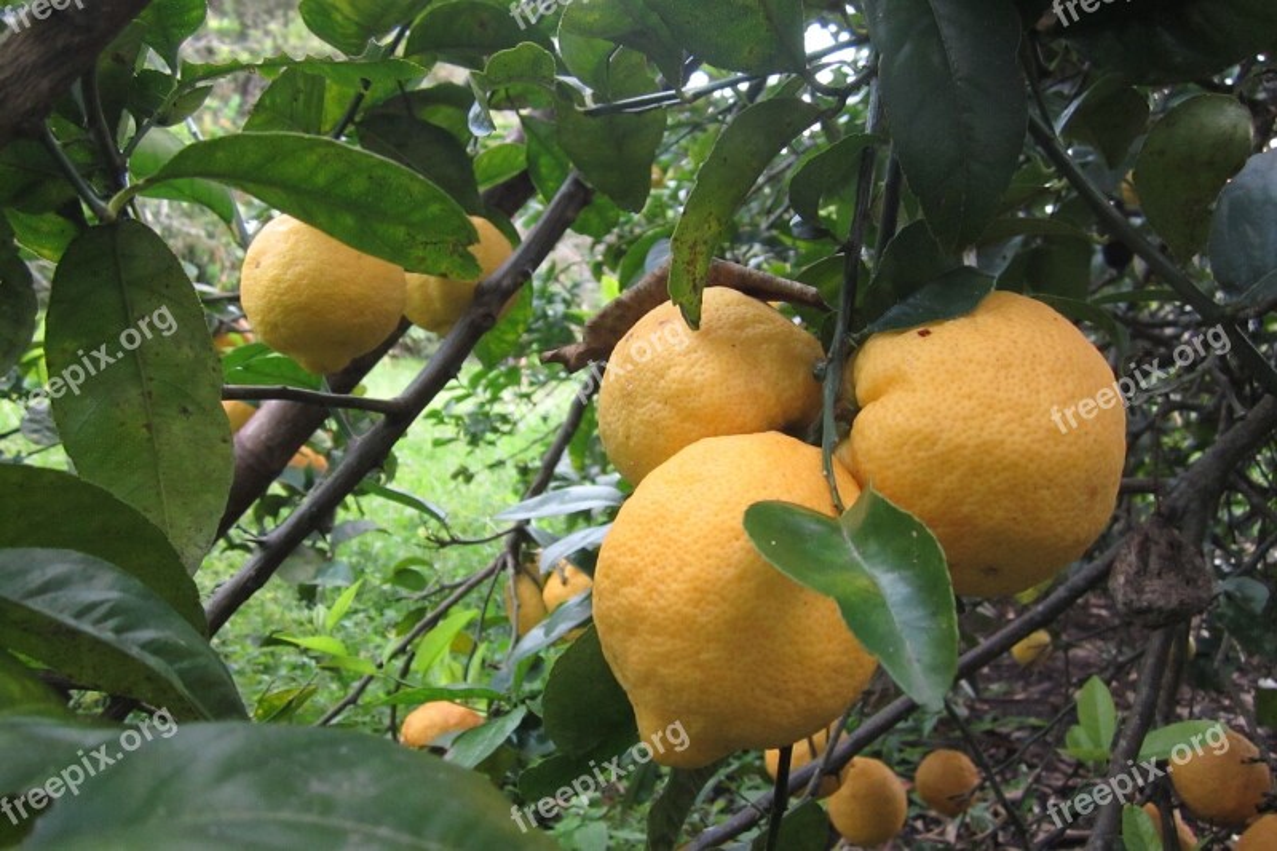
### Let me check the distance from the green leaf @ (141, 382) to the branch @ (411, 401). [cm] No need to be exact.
14 cm.

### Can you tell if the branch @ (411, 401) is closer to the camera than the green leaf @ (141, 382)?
No.

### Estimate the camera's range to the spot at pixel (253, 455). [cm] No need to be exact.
65 cm.

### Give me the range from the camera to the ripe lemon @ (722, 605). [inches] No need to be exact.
14 in.

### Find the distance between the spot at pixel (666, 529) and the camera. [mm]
366 mm.

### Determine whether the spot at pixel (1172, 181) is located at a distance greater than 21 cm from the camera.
Yes.

